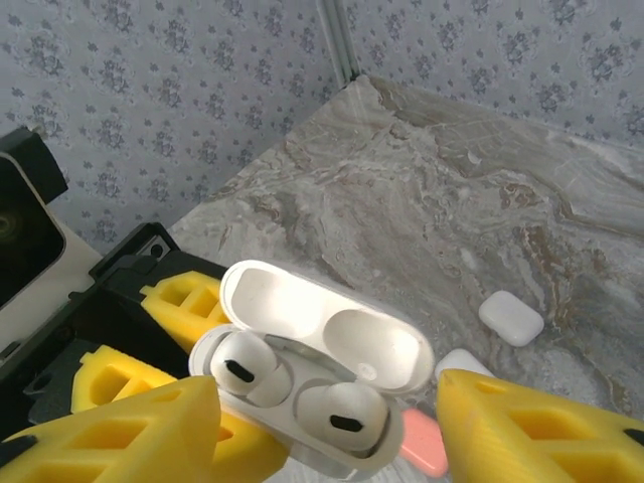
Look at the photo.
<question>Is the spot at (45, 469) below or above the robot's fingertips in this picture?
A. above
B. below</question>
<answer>B.</answer>
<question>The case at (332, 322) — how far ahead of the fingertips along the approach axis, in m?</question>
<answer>0.011 metres</answer>
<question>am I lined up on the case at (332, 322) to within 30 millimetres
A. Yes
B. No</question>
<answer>A.</answer>
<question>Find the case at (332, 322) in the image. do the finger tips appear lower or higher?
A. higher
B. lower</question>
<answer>B.</answer>
